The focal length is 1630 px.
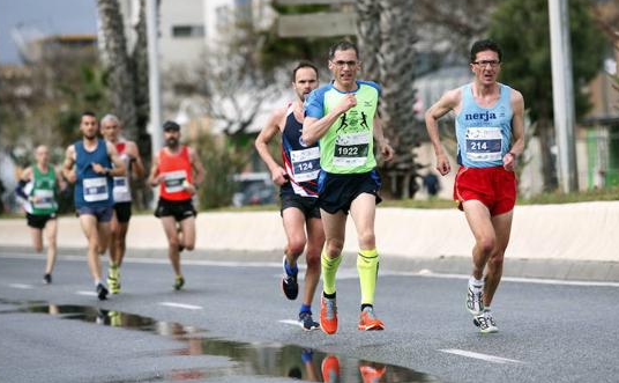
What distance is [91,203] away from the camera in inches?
711

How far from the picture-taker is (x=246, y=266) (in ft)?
77.9

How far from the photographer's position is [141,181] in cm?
3717

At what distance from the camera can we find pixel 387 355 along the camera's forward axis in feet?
35.6

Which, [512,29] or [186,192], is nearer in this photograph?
[186,192]

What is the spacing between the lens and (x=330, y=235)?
12.1 metres

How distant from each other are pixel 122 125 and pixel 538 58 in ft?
57.4

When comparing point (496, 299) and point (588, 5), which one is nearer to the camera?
point (496, 299)

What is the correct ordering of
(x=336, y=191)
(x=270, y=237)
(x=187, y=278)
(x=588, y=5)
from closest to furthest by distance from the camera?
(x=336, y=191), (x=187, y=278), (x=270, y=237), (x=588, y=5)

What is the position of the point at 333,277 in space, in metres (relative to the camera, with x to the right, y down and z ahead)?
(0.18, 0.64, 12.27)

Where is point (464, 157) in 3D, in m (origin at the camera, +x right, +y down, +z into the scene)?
(1.12, -0.24, 11.78)

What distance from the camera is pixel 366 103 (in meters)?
11.9

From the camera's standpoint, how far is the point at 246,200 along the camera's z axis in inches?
2173

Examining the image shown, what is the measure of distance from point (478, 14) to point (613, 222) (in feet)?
128

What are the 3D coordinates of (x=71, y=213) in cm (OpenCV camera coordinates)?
(-611, 56, 4192)

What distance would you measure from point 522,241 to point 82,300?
5.02 meters

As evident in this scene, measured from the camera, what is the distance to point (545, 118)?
164 feet

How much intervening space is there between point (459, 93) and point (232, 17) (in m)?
61.8

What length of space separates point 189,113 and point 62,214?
33208 mm

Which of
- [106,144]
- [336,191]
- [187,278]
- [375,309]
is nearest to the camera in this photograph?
[336,191]

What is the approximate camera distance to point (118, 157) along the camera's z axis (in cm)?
1815

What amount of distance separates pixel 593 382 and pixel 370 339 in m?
3.18
